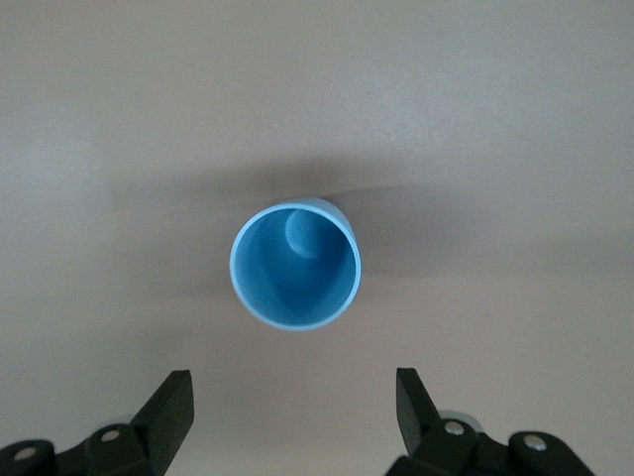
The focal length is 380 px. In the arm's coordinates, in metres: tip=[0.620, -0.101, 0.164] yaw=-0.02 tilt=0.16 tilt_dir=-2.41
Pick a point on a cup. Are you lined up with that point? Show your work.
Cup: at (295, 258)
Spot straight below the gripper: (313, 312)
Gap right in the image ≈ -0.027 m
Gap up in the image ≈ 0.006 m
Image right, in the arm's axes = (cos(yaw), sin(yaw)) = (cos(-0.02), sin(-0.02)) = (1.000, -0.020)
Image up, in the arm's axes = (-sin(yaw), cos(yaw)) = (0.020, 1.000)
Move = gap right × image right + gap up × image up = -0.027 × (1.000, -0.020) + 0.006 × (0.020, 1.000) = (-0.027, 0.007) m
Goal = tip + move = (0.620, -0.101) + (-0.027, 0.007) = (0.593, -0.094) m
Distance to move = √((-0.027)² + 0.007²) = 0.028 m
Lined up (within 0.02 m)? 0.028 ≥ 0.02, so no
